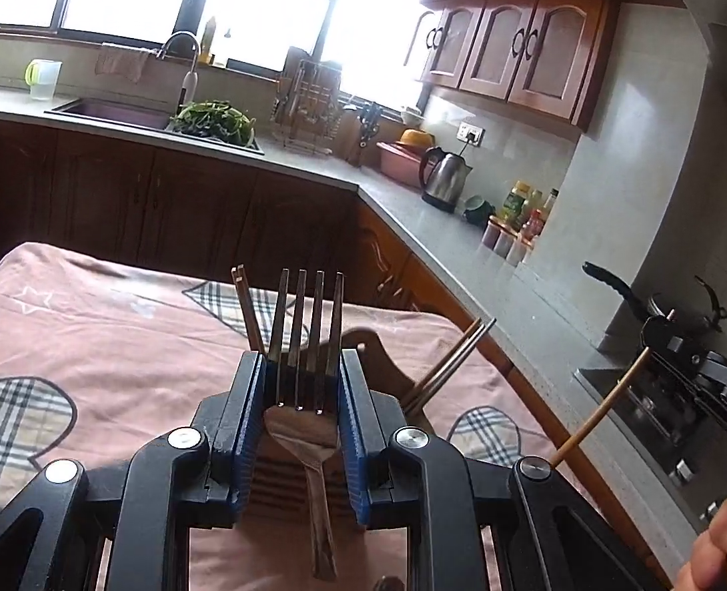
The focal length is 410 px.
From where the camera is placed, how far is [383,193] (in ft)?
4.826

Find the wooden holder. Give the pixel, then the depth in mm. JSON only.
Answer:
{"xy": [383, 353], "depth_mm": 330}

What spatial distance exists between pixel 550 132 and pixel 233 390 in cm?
155.9

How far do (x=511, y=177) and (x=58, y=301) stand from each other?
153.2 centimetres

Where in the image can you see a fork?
[299, 342]

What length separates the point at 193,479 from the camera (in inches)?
2.81

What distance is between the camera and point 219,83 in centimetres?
153.7

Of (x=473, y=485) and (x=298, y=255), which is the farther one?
(x=298, y=255)

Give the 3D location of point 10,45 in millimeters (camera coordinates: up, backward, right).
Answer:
(1109, -1061, -1540)

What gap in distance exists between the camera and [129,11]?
4.471 ft

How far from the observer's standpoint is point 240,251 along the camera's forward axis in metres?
1.435

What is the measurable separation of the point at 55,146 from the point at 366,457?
142.2 centimetres

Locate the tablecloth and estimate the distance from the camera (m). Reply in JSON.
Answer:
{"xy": [49, 353], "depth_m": 0.354}

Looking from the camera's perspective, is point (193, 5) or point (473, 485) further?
point (193, 5)

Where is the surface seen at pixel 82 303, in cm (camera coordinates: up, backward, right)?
(-1.8, -44.7, -36.2)

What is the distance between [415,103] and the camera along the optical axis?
2088mm

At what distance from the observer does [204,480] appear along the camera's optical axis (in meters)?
0.072

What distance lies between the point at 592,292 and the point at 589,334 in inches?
4.04

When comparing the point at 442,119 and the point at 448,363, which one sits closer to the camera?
the point at 448,363

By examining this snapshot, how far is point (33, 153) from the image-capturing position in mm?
960
